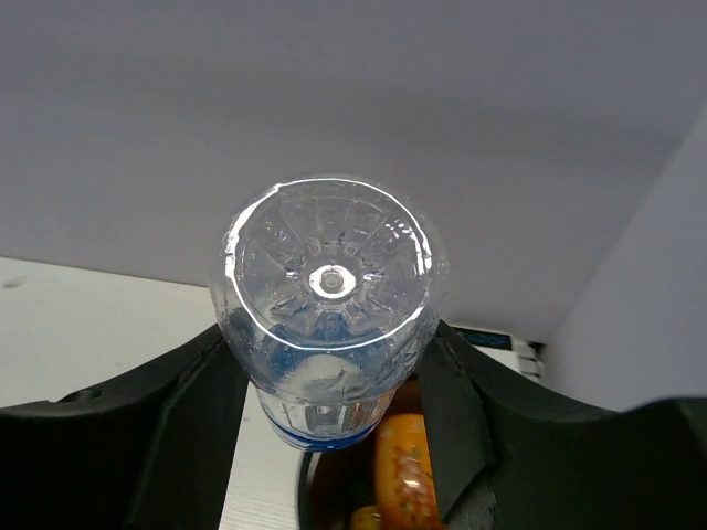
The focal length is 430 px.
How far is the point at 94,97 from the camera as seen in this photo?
1.721ft

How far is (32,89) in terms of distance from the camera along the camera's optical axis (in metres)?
0.528

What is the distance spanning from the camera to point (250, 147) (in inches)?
21.46

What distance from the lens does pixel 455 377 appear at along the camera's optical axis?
0.293 ft

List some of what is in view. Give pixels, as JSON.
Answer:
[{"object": "clear blue-labelled bottle", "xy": [329, 276]}]

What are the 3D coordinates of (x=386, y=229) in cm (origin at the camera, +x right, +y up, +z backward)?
(0.9, 1.2, -11.8)

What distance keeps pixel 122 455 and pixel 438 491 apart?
0.248ft

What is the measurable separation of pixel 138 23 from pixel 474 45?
0.357 m

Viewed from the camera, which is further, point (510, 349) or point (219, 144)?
point (510, 349)

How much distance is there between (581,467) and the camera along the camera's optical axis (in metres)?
0.046

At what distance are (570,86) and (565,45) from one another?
0.139 feet

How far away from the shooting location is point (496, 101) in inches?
18.52

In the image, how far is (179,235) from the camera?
2.170 feet

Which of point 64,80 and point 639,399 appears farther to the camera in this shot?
point 64,80

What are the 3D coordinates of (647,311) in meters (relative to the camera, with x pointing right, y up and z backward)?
(0.334, -0.046, -0.486)

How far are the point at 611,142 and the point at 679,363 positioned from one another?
247 millimetres

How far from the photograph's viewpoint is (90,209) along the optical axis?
0.648 metres

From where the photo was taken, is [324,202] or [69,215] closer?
[324,202]
